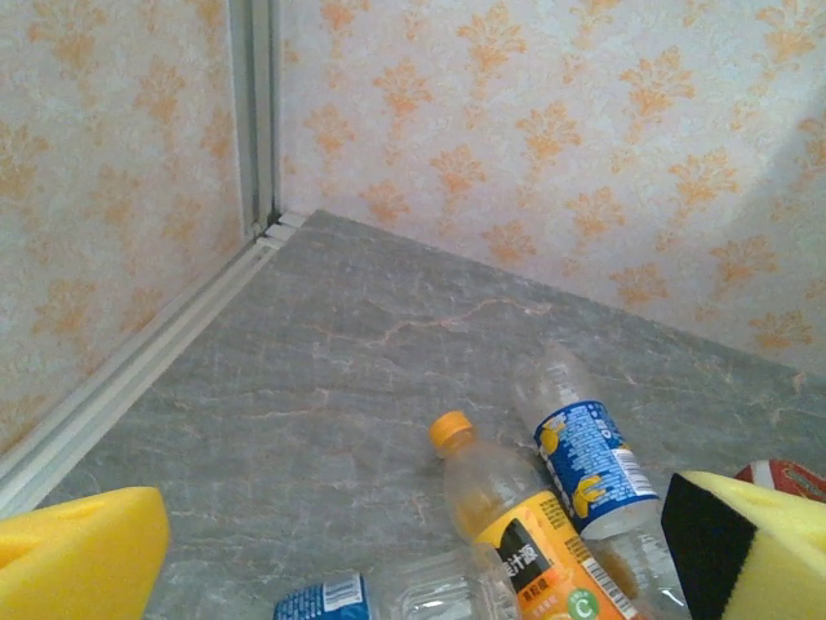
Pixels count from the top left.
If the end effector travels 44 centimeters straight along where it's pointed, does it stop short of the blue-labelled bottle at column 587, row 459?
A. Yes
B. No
B
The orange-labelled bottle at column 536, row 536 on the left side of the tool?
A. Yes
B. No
B
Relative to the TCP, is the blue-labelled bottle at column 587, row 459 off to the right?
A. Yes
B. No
A
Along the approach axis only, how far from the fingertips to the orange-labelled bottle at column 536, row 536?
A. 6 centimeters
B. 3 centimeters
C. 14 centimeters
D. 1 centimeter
C
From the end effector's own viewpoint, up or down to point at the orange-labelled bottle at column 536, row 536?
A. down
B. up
A
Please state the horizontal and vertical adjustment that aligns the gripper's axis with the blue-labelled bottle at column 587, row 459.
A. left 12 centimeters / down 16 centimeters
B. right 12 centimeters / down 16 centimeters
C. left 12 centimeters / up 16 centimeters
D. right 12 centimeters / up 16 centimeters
B
